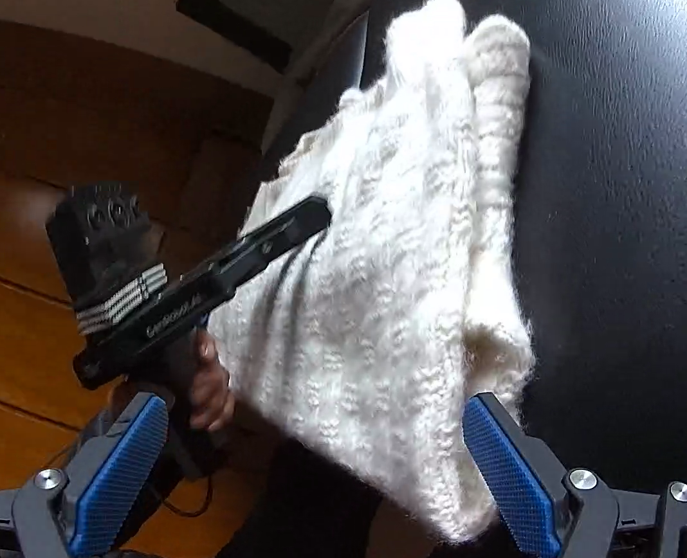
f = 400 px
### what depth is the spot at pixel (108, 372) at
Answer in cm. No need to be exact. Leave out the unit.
17

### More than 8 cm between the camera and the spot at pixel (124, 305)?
yes

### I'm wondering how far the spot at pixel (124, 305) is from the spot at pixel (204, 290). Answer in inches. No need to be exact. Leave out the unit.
2

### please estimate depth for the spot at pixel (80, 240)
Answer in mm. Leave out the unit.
179

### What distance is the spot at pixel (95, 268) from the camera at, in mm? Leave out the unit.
183

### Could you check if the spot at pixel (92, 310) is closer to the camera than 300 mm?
yes

